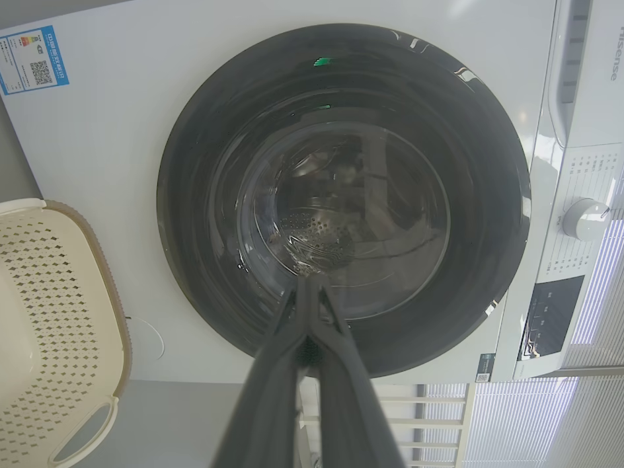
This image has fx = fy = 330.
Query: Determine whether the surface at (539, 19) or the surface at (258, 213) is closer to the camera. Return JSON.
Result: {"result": "surface at (539, 19)"}
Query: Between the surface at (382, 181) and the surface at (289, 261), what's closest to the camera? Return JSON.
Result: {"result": "surface at (382, 181)"}
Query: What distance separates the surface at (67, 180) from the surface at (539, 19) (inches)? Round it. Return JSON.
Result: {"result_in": 24}
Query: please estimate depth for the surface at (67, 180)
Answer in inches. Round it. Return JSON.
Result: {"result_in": 17}
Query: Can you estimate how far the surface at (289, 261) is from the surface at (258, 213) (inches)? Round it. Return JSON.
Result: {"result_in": 4}
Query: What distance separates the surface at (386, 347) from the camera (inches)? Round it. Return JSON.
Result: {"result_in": 18}
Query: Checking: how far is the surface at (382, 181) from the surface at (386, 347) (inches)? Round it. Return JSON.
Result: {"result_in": 9}
